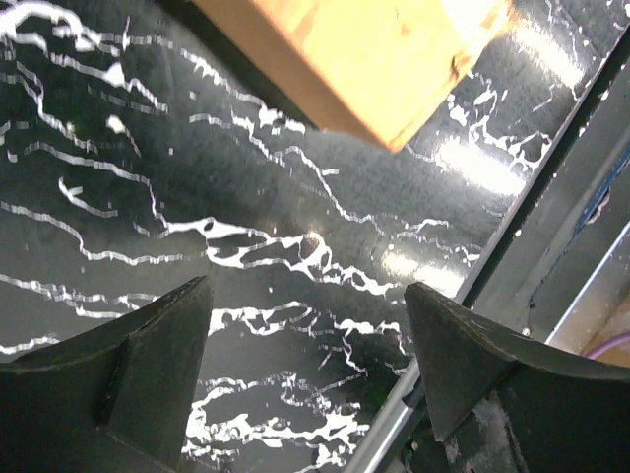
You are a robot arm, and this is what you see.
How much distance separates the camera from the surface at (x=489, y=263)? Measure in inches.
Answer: Somewhere near 12.0 inches.
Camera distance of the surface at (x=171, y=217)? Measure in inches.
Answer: Looks like 7.9 inches.
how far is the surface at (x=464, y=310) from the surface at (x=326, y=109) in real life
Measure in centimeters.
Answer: Around 10.0 centimeters.
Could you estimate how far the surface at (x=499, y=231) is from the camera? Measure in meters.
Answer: Roughly 0.294 meters.
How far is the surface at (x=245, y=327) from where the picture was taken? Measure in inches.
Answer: Maybe 9.6 inches.
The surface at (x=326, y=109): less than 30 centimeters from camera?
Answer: Yes
